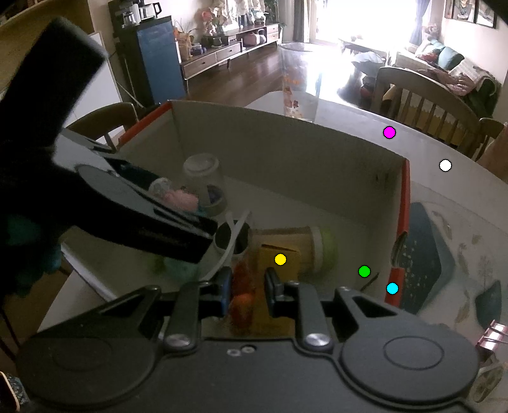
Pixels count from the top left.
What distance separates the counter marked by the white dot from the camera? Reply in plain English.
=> By my estimate, the counter marked by the white dot is 13.0 inches from the camera.
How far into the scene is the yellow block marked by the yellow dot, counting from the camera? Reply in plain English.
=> Looking through the camera, the yellow block marked by the yellow dot is about 6.1 inches away.
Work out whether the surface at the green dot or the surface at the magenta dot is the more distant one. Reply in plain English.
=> As for the surface at the green dot and the surface at the magenta dot, the farther away is the surface at the magenta dot.
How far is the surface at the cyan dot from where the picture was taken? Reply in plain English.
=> From the lens, the surface at the cyan dot is about 4.6 inches away.
